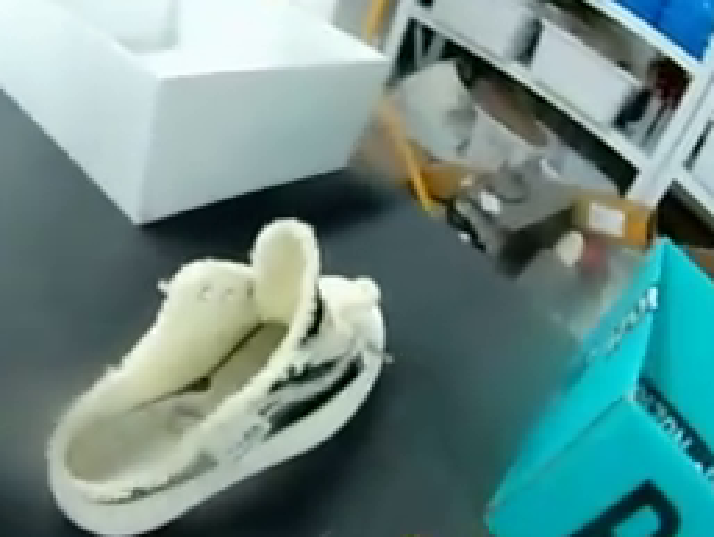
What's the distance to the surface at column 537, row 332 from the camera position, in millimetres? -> roughly 597 mm
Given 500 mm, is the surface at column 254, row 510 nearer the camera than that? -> yes
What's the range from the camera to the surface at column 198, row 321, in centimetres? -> roughly 31.5 cm
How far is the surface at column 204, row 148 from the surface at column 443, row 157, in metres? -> roughly 2.125 m
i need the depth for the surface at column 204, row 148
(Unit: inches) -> roughly 19.0 in
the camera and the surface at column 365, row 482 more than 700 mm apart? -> no
